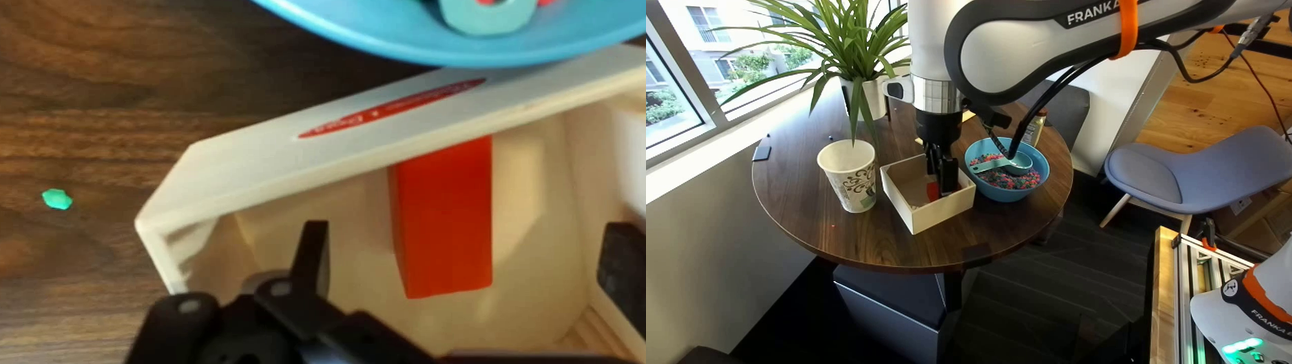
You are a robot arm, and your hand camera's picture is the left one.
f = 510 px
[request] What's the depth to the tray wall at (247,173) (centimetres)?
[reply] Roughly 12.3 cm.
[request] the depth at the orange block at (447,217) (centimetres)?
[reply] Its depth is about 15.3 cm.
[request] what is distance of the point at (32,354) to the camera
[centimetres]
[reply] The camera is 20.7 cm from the point at (32,354).
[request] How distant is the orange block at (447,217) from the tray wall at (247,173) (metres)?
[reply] Roughly 0.065 m in a straight line.
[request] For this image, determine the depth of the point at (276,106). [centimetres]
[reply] I'd estimate 17.3 cm.
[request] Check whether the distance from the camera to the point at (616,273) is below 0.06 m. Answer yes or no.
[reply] No.
